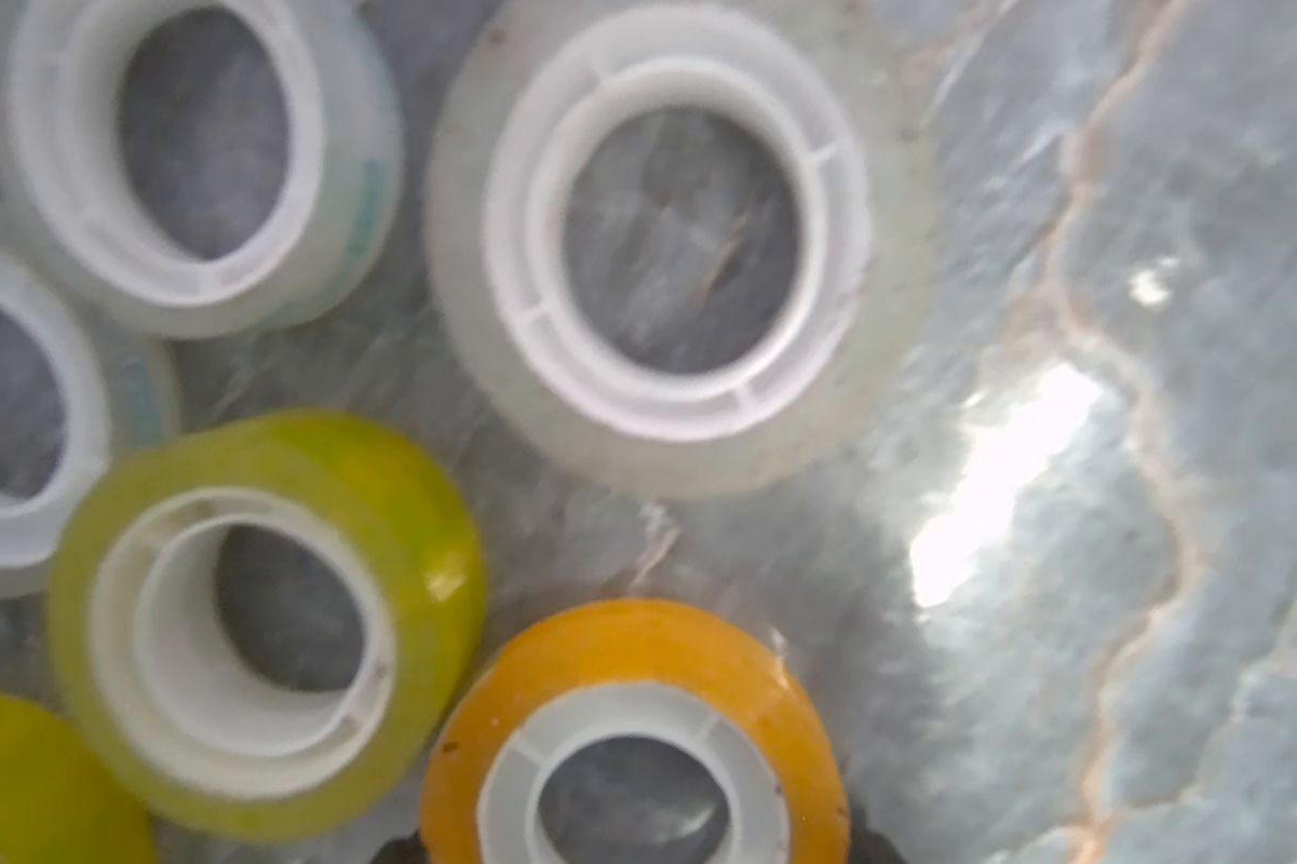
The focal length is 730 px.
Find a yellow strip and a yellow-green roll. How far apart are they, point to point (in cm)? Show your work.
Yellow strip: pixel (626, 642), depth ≈ 8.9 cm
Yellow-green roll: pixel (253, 758), depth ≈ 8.8 cm
Difference across the image ≈ 4.7 cm
Depth difference = 8.9 - 8.8 = 0.1 cm
Straight-line distance = √(difference across the image² + depth difference²) = √(4.7² + 0.1²) = 4.7 cm
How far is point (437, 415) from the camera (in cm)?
9.1
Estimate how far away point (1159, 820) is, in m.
0.091
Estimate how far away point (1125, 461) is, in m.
0.083
